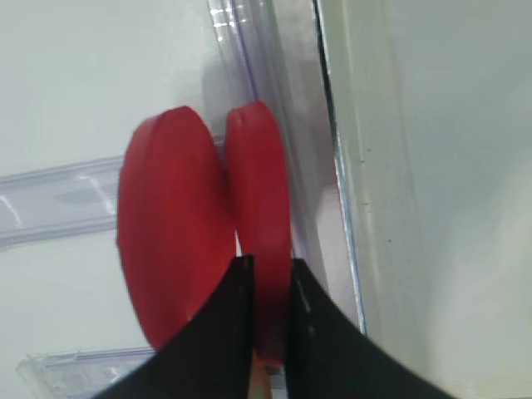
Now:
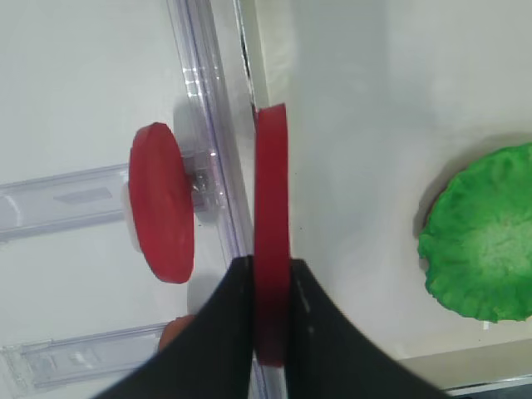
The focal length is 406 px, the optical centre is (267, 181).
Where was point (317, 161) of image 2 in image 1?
[418, 143]
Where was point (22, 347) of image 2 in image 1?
[47, 358]
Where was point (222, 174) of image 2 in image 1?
hidden
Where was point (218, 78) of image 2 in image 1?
[264, 17]
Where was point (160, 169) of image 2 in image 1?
[178, 187]
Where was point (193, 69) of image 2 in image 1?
[226, 10]
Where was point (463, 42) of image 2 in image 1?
out of view
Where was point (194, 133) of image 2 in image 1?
[232, 105]
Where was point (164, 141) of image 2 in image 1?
[182, 131]
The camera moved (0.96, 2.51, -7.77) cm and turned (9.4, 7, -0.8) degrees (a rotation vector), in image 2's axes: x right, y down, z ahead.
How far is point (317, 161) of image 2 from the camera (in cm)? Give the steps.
Match in image 1: (418, 143)
Lens distortion: small
Without the rotation = (418, 143) rotated by (-9.4, -7, 0.8) degrees = (364, 212)
Disparity in y = 212 - 161 = 51 px
Pixels from centre = 212 - 181 = 31 px
Depth = (focal length * move down - pixels from centre * move ahead) / disparity = (406 * 2.51 - 31 * (-7.77)) / 51 = (1019.06 - (-240.87)) / 51 = 1259.93 / 51 = 24.7 cm
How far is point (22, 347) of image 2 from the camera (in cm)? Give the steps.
Match in image 1: (47, 358)
Lens distortion: small
Without the rotation = (47, 358) rotated by (-9.4, -7, 0.8) degrees = (-52, 460)
Disparity in y = 460 - 347 = 113 px
Pixels from centre = 460 - 181 = 279 px
Depth = (focal length * move down - pixels from centre * move ahead) / disparity = (406 * 2.51 - 279 * (-7.77)) / 113 = (1019.06 - (-2167.83)) / 113 = 3186.89 / 113 = 28.2 cm
